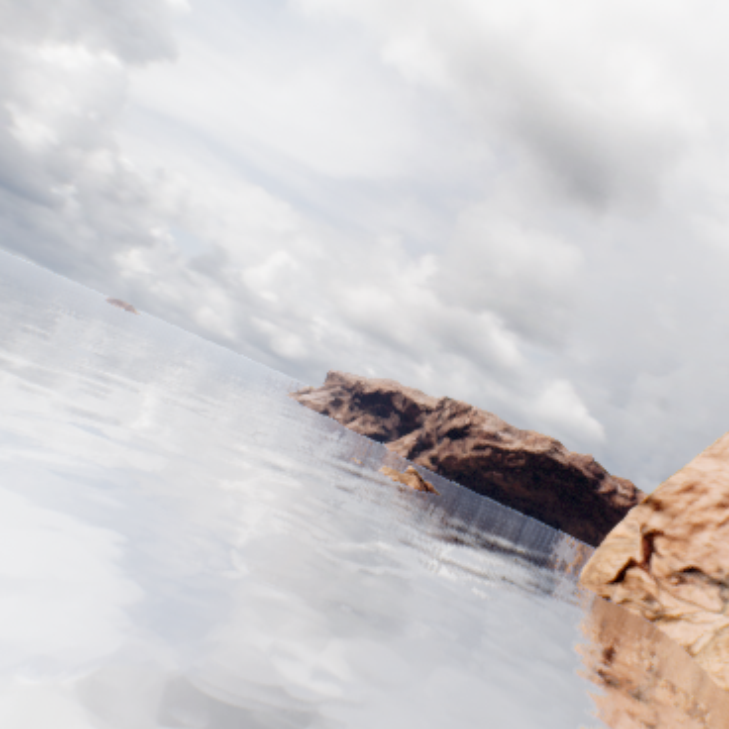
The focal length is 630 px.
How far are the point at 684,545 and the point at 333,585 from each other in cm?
5256

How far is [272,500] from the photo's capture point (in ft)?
135

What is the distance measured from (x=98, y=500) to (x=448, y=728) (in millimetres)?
16461

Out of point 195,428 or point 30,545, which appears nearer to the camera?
point 30,545

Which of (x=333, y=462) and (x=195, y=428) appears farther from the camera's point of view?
(x=333, y=462)

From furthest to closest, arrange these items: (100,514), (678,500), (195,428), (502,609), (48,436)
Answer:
(678,500)
(195,428)
(502,609)
(48,436)
(100,514)

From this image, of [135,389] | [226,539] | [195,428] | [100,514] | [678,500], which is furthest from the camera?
[678,500]

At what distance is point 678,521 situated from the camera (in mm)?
67653

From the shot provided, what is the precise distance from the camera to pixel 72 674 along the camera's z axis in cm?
1539

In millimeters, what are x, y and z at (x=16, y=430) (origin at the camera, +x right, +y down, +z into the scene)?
(-16098, 3072, 33058)

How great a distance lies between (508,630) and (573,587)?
1078 inches

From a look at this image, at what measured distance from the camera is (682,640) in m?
51.5

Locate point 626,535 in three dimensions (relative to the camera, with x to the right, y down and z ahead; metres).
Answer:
(28.62, 18.58, 66.17)

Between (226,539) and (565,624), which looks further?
(565,624)

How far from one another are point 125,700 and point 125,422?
32761mm

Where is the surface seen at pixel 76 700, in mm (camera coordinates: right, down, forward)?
(-5783, 6921, 14576)

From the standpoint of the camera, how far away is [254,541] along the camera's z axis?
3099 centimetres

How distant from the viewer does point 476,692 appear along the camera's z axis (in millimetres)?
23577

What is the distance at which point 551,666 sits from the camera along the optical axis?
30436 mm

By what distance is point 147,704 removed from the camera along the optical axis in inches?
605

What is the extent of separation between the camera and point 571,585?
58225mm

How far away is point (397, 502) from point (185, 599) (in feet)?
143

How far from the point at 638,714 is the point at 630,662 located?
10.2 metres
